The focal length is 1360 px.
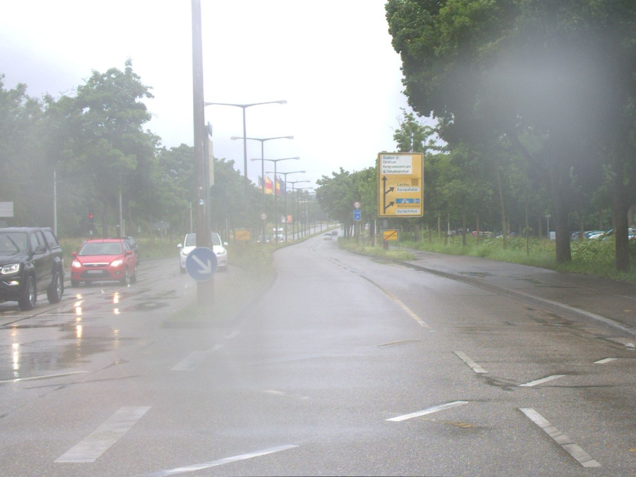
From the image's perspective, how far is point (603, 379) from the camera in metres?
14.1

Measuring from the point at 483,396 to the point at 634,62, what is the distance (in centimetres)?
1904

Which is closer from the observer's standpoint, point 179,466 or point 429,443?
point 179,466

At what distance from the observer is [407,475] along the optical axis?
841 cm

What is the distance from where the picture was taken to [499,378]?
1432 cm

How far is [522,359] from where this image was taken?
1652 cm

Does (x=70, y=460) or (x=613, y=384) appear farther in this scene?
(x=613, y=384)

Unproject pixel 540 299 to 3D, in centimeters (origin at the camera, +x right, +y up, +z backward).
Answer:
(514, -139, -3138)

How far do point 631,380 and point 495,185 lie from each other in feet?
186

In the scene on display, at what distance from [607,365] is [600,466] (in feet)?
24.1

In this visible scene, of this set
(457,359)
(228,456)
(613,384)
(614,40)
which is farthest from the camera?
(614,40)

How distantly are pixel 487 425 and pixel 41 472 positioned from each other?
370 centimetres

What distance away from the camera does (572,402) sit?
1229 cm

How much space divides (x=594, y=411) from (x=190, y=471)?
427 cm

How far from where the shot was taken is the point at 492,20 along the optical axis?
40336 millimetres

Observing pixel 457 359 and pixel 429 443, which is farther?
pixel 457 359

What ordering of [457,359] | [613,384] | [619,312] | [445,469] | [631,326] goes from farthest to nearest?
1. [619,312]
2. [631,326]
3. [457,359]
4. [613,384]
5. [445,469]

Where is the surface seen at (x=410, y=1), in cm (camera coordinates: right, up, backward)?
(341, 871, -5031)

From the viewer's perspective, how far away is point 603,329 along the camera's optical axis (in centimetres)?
2304

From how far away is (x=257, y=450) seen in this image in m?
9.46

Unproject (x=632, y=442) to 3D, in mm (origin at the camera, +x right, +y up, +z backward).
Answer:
(2294, -1474, -9905)

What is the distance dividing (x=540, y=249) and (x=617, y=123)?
21.9m

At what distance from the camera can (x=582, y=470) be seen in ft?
28.4
